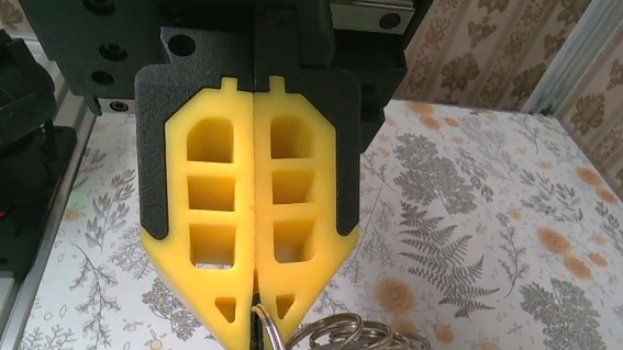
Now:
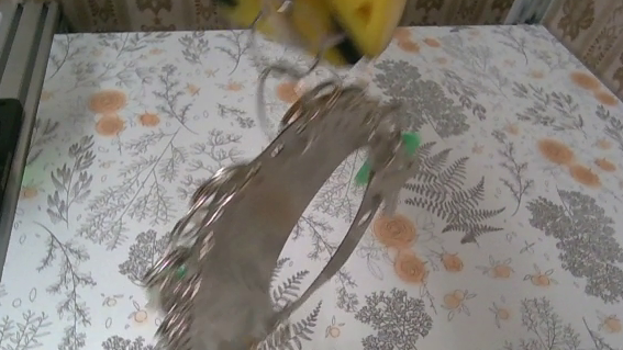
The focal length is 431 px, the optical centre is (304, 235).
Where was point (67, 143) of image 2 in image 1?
[111, 174]
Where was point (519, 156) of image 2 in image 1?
[518, 240]
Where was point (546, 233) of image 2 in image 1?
[535, 317]
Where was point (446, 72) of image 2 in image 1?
[461, 152]
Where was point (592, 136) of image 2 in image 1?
[589, 230]
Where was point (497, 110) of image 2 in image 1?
[503, 194]
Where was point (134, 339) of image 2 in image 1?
out of view
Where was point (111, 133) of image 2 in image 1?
hidden
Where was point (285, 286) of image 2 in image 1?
hidden
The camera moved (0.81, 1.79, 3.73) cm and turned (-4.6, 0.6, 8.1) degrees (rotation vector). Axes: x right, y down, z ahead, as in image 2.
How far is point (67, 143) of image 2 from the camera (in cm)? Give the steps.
Same point in image 1: (111, 174)
Lens distortion: small
Without the rotation = (111, 174) rotated by (4.6, -0.6, -8.1) degrees = (94, 167)
Parallax in x = 94 - 67 = 27 px
Pixels from centre = 94 - 304 = -210 px
Depth = (focal length * move right - pixels from centre * move ahead) / parallax = (431 * 0.81 - (-210) * 3.73) / 27 = (349.11 - (-783.3)) / 27 = 1132.41 / 27 = 41.9 cm
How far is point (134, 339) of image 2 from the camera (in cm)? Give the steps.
Same point in image 1: out of view, so can't triangulate
Depth by eye ≈ 30.4 cm
